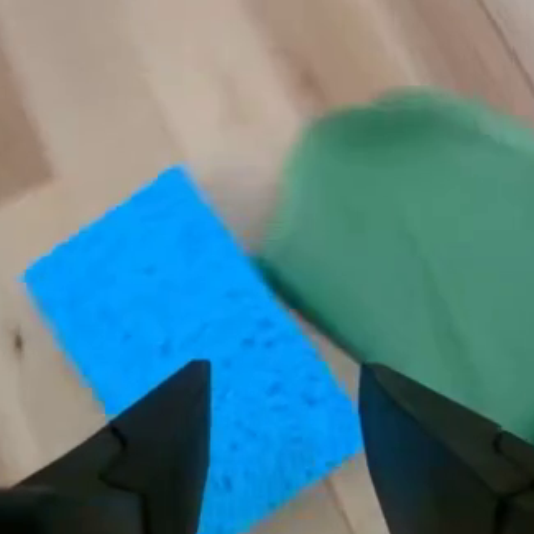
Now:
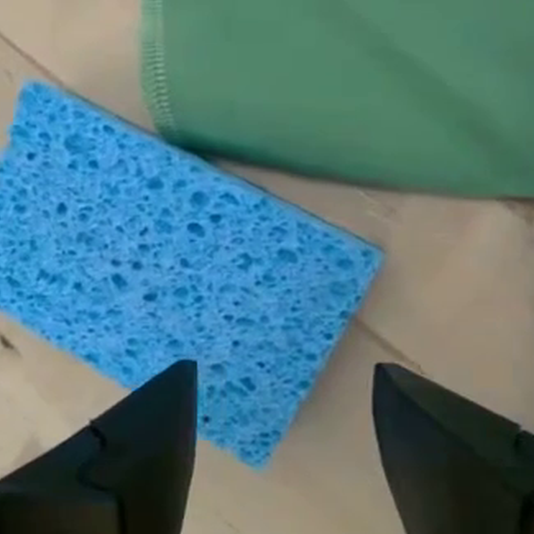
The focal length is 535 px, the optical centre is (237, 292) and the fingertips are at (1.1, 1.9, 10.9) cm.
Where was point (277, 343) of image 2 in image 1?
[267, 462]
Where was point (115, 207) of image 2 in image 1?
[193, 293]
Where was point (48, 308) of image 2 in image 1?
[90, 339]
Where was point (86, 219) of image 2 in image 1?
[164, 287]
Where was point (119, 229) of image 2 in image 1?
[187, 310]
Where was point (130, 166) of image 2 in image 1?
[222, 270]
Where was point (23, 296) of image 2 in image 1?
[74, 319]
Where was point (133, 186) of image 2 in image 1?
[216, 284]
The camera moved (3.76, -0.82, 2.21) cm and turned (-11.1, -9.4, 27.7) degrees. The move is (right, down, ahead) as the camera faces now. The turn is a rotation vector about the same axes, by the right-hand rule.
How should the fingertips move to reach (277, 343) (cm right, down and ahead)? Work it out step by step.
Same point in image 1: (267, 462)
Lens distortion: small
With the camera's turn undone = (267, 462) rotated by (11.1, 9.4, -27.7) degrees = (402, 307)
Shift in x = 402 − 277 = 125 px
Pixels from centre = 402 − 237 = 165 px
Depth = (focal length × move right − pixels from centre × move ahead) ÷ shift = (535 × 3.76 − 165 × 2.21) ÷ 125 = (2011.6 − 364.65) ÷ 125 = 1646.95 ÷ 125 = 13.2 cm
Right of the camera = (x − centre x) × depth ÷ focal length = (277 − 237) × 13.2 ÷ 535 = 1.0 cm
Down from the camera = (y − centre y) × depth ÷ focal length = (343 − 292) × 13.2 ÷ 535 = 1.3 cm
From the fingertips = (right, down, depth) − fingertips = (1.0, 1.3, 13.2) − (1.1, 1.9, 10.9) = (-0.1, -0.6, 2.3) cm
Is that point where the fingertips would close? no
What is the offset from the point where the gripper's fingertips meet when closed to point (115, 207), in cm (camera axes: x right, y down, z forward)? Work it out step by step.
Same point in image 1: (193, 293)
Lens distortion: small
With the camera's turn undone = (193, 293) rotated by (11.1, 9.4, -27.7) degrees = (258, 192)
Shift in x = 258 − 115 = 143 px
Pixels from centre = 258 − 237 = 21 px
Depth = (focal length × move right − pixels from centre × move ahead) ÷ shift = (535 × 3.76 − 21 × 2.21) ÷ 143 = (2011.6 − 46.41) ÷ 143 = 1965.19 ÷ 143 = 13.7 cm
Right of the camera = (x − centre x) × depth ÷ focal length = (115 − 237) × 13.7 ÷ 535 = -3.1 cm
Down from the camera = (y − centre y) × depth ÷ focal length = (207 − 292) × 13.7 ÷ 535 = -2.2 cm
From the fingertips = (right, down, depth) − fingertips = (-3.1, -2.2, 13.7) − (1.1, 1.9, 10.9) = (-4.2, -4.1, 2.8) cm
Is that point where the fingertips would close? no
